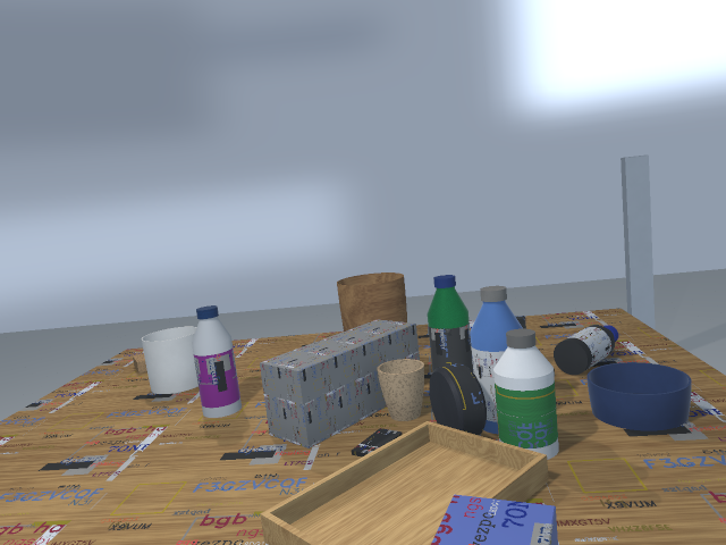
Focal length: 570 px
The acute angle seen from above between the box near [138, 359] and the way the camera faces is 29 degrees.
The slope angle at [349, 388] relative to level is 90 degrees.
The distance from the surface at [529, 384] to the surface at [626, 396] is 13.5 centimetres.
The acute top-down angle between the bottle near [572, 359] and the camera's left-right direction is 44 degrees.
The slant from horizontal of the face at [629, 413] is 85 degrees.
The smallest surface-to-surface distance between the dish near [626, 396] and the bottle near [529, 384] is 7.4 centimetres.
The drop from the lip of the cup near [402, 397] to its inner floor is 6.2 centimetres.
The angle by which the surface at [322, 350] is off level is 0 degrees.
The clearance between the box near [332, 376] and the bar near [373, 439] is 4.6 centimetres.
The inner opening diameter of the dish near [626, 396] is 10.6 centimetres.
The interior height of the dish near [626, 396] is 3.8 centimetres.
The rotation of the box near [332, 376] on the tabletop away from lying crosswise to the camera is 47 degrees.
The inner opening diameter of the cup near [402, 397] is 5.5 centimetres.
